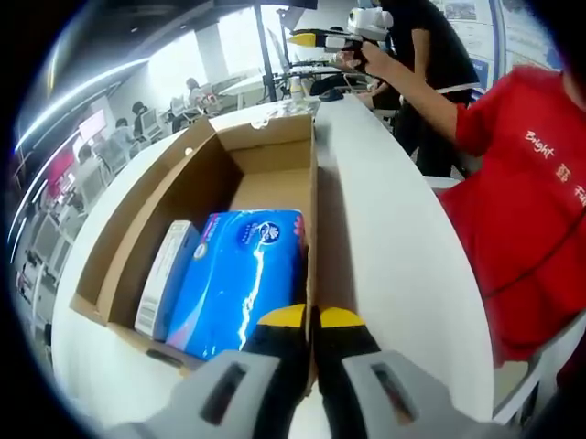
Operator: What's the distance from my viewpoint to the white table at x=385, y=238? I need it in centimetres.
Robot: approximately 20.3 centimetres
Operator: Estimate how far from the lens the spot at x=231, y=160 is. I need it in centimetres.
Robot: approximately 29.2 centimetres
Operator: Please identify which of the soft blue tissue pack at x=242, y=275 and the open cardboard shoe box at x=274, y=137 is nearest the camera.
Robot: the soft blue tissue pack
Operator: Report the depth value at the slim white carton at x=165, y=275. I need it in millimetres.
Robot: approximately 128 millimetres
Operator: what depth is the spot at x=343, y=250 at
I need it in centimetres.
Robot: approximately 20.1 centimetres
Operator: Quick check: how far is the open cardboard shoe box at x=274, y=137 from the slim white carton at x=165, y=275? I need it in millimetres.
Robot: approximately 232 millimetres
